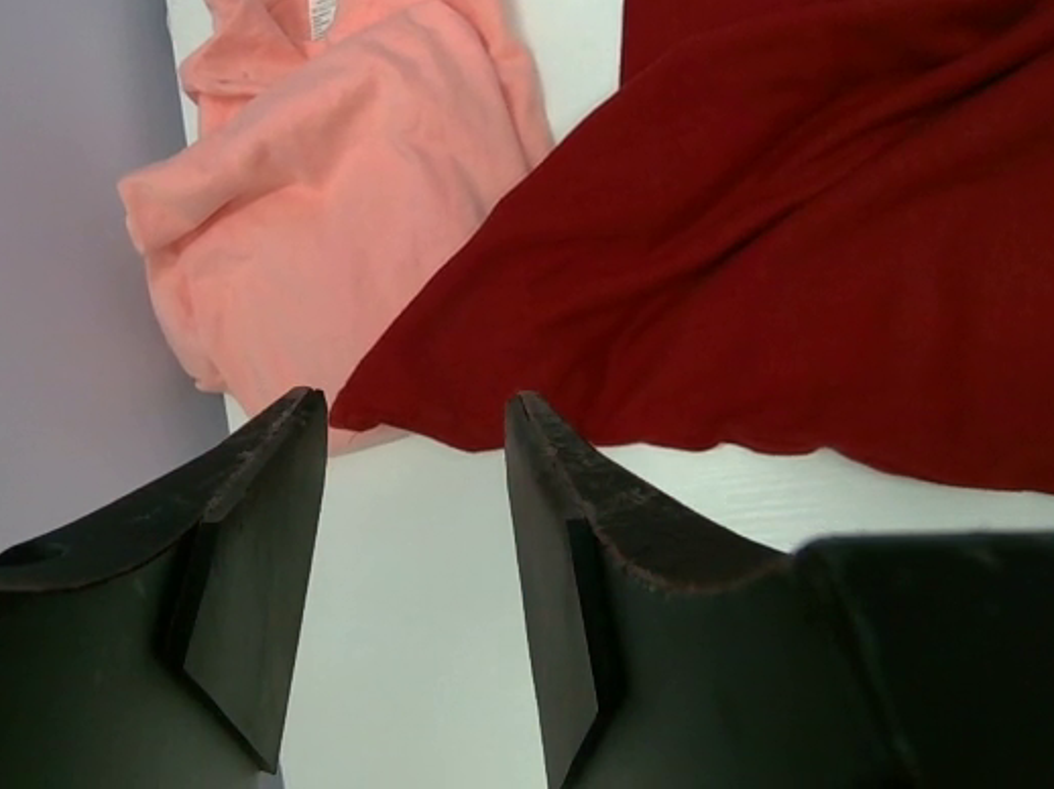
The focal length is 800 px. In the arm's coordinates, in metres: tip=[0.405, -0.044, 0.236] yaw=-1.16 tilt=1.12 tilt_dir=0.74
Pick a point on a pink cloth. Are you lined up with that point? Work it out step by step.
Pink cloth: at (355, 153)
Spot straight below the gripper: (713, 406)
Offset right in the image ≈ -0.158 m
Offset up in the image ≈ 0.126 m
Image right, in the arm's axes = (cos(yaw), sin(yaw)) = (cos(-1.16), sin(-1.16)) = (0.399, -0.917)
Image up, in the arm's axes = (-sin(yaw), cos(yaw)) = (0.917, 0.399)
Move = offset right · image right + offset up · image up = -0.158 · (0.399, -0.917) + 0.126 · (0.917, 0.399) = (0.053, 0.195) m
New position = tip + move = (0.405, -0.044) + (0.053, 0.195) = (0.458, 0.151) m
Distance to move = √(0.053² + 0.195²) = 0.202 m
Lined up (within 0.02 m)? 0.202 ≥ 0.02, so no
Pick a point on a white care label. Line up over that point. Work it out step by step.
White care label: at (322, 1)
Spot straight below the gripper: (713, 406)
Offset right in the image ≈ -0.202 m
Offset up in the image ≈ 0.233 m
Image right, in the arm's axes = (cos(yaw), sin(yaw)) = (cos(-1.16), sin(-1.16)) = (0.399, -0.917)
Image up, in the arm's axes = (-sin(yaw), cos(yaw)) = (0.917, 0.399)
Move = offset right · image right + offset up · image up = -0.202 · (0.399, -0.917) + 0.233 · (0.917, 0.399) = (0.133, 0.278) m
New position = tip + move = (0.405, -0.044) + (0.133, 0.278) = (0.538, 0.234) m
Distance to move = √(0.133² + 0.278²) = 0.308 m
Lined up already (within 0.02 m)? 0.308 ≥ 0.02, so no
